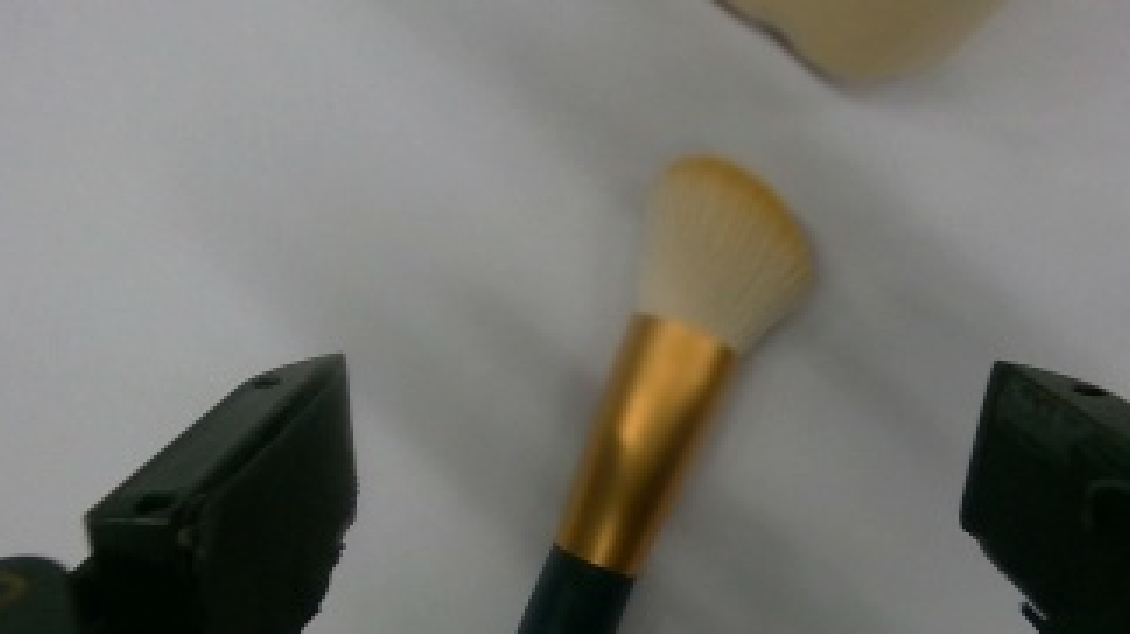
The real width of the gold ferrule seen at (673,362) is roughly 0.7 inches.
Between the makeup brush seen at (725,274) and the gold ferrule seen at (673,362), the distance is 0.7 inches.
From the lens, the makeup brush seen at (725,274) is about 5.3 inches away.
Based on the photo, the length of the gold ferrule seen at (673,362) is estimated at 1.8 inches.
